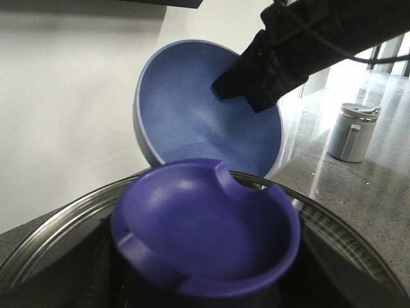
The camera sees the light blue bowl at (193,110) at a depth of 13 inches.
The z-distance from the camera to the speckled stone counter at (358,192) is 25 inches.
